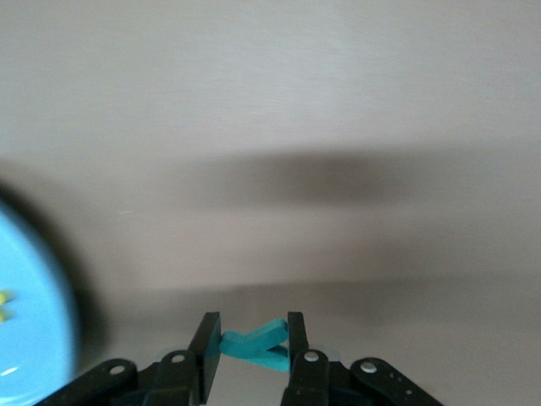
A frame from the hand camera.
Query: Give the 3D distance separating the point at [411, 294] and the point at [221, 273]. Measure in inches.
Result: 4.4 inches
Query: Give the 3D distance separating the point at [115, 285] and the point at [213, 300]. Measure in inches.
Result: 2.5 inches
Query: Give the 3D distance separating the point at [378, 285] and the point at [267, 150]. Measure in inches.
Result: 3.9 inches
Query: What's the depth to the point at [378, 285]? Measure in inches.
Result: 7.4 inches
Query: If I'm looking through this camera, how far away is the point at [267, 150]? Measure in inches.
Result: 7.0 inches
